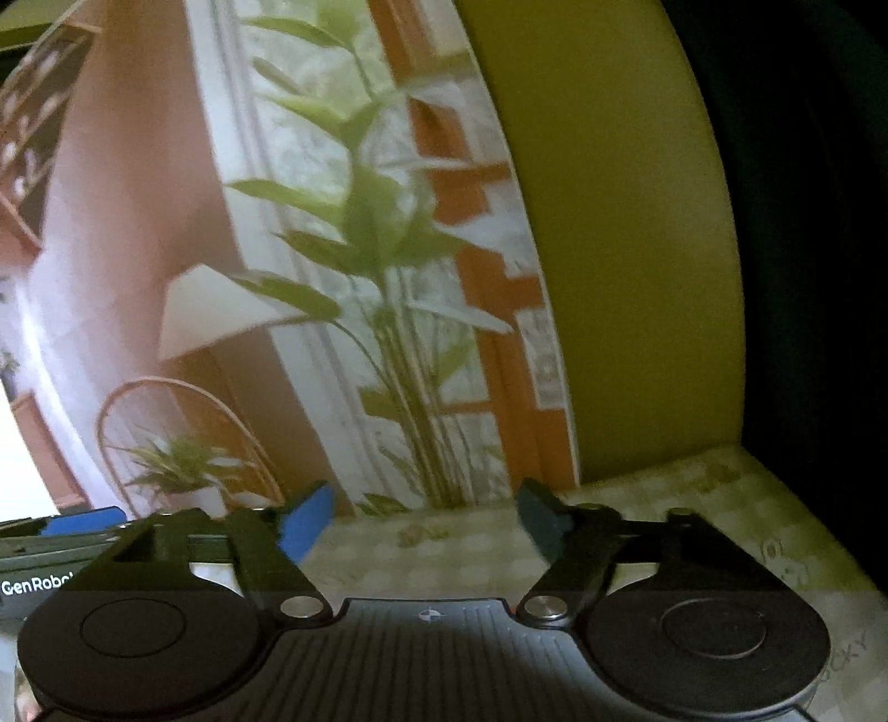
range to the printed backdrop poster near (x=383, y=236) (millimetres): 515
